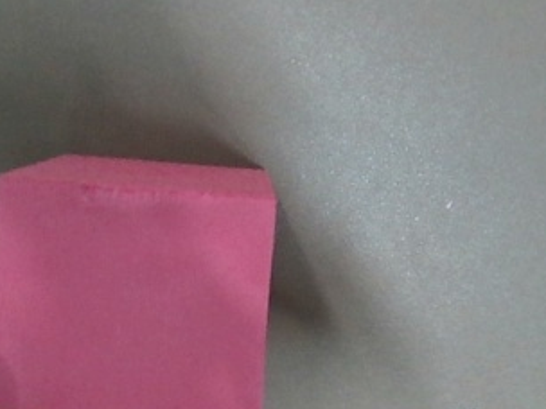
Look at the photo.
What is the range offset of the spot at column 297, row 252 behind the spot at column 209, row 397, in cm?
5.2

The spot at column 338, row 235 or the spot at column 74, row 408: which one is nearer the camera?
spot at column 74, row 408

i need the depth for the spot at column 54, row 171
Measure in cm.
16.6

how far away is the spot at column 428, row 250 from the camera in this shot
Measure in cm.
20.9

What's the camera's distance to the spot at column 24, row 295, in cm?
15.1

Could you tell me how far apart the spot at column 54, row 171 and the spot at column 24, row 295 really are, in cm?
3.1

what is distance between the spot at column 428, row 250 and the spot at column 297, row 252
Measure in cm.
4.0

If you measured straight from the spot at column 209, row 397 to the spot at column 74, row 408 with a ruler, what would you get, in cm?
2.9

